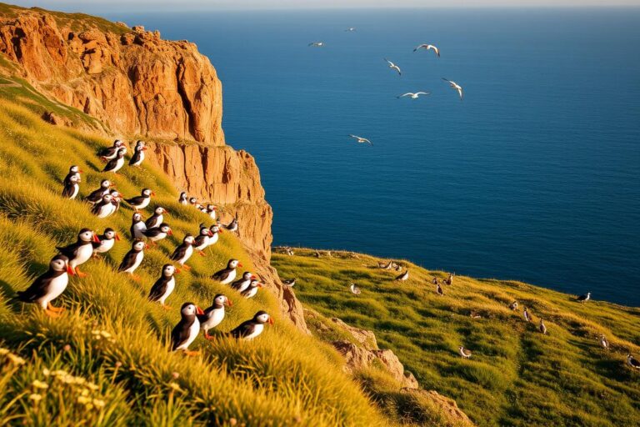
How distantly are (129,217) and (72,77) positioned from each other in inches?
2496

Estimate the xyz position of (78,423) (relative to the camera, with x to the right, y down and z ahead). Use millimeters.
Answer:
(-2650, 2302, 5566)

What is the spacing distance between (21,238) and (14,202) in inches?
118

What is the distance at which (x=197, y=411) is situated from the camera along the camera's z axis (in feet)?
22.6

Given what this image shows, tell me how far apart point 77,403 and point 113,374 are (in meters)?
0.99

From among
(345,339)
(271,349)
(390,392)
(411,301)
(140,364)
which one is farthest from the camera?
(411,301)

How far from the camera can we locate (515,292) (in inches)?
2517

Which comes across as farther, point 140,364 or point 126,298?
point 126,298

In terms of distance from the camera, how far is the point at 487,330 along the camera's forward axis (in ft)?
146

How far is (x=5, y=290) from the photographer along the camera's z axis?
8.88m

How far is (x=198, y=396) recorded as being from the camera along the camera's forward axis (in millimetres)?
7043

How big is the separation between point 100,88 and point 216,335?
74.7 meters

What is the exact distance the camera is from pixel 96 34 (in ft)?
262

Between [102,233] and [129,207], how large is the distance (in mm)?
4698

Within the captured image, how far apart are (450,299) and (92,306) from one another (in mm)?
46212

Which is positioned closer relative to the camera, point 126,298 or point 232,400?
point 232,400

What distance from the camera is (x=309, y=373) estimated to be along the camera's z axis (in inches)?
351

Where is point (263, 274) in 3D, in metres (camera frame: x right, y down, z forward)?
(-2.79, 3.04, 25.14)

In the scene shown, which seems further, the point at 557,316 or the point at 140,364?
the point at 557,316

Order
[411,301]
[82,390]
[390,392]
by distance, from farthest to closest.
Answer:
[411,301] > [390,392] > [82,390]

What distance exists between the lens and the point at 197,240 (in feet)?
59.4

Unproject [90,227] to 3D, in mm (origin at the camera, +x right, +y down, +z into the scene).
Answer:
(-6526, 391, 14406)

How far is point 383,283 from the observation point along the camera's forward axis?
54.5 meters
